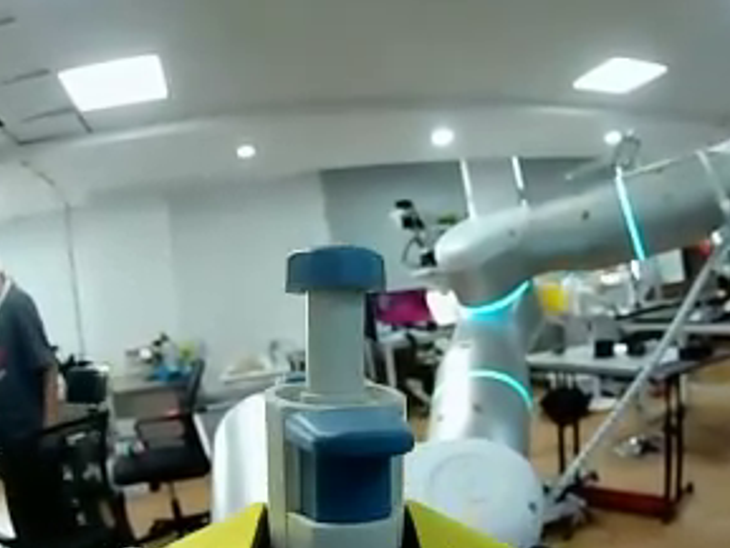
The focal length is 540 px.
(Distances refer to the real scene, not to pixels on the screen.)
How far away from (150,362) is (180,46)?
2330 mm

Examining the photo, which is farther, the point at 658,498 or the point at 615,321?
the point at 615,321

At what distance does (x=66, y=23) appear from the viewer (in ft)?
6.825

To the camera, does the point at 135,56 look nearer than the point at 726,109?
Yes

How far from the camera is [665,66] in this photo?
12.124 ft

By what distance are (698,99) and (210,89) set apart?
4.599 m

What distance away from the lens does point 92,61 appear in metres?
2.519

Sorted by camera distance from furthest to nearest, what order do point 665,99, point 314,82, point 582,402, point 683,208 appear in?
point 665,99
point 582,402
point 314,82
point 683,208

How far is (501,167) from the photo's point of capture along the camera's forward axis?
19.966 ft

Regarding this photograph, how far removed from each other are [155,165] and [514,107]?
10.321 feet

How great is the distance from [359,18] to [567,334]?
11.198 ft

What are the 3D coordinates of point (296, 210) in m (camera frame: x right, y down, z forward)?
(-0.684, -0.642, 5.389)

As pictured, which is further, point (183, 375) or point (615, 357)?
point (183, 375)

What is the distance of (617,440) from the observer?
324.9cm

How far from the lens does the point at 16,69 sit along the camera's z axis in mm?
2289

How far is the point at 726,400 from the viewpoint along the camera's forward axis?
340.8 centimetres

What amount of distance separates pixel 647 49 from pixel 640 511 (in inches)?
124.43

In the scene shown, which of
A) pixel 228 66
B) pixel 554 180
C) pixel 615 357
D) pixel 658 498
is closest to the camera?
pixel 658 498

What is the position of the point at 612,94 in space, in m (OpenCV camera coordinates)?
(2.354, -1.717, 4.515)

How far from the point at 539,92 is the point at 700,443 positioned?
119.68 inches

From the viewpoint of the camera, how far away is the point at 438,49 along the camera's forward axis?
10.775 feet

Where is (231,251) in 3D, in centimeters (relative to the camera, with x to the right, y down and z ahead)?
(-130.8, -23.0, 516.0)

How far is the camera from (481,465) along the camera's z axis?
300 mm
